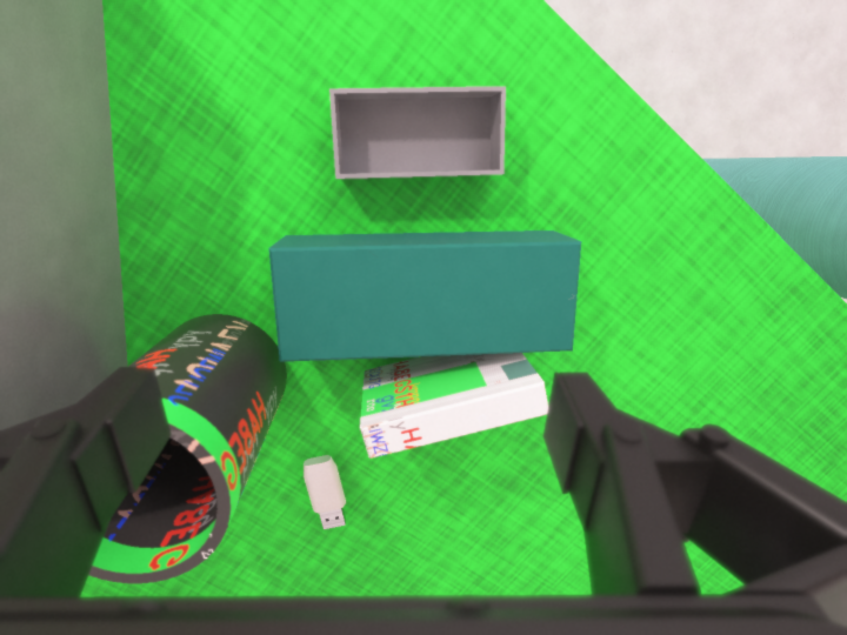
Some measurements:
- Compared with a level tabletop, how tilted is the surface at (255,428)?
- approx. 90 deg
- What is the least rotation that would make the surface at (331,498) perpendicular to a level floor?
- approx. 88 deg
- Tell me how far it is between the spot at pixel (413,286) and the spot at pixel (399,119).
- approx. 7.5 centimetres
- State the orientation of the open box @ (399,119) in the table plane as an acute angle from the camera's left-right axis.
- approx. 1 deg
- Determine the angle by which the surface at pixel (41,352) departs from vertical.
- approx. 0 deg
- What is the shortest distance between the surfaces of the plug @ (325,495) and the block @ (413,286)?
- approx. 6.7 centimetres
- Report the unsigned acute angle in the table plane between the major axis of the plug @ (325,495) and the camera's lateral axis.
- approx. 80 deg
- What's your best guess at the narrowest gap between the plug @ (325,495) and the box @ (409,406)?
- approx. 3.9 centimetres
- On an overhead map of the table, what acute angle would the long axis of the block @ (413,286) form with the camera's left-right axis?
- approx. 1 deg
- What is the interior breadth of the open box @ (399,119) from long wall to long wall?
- approx. 3.0 centimetres
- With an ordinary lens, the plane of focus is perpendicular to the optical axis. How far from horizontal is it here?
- approx. 17 deg
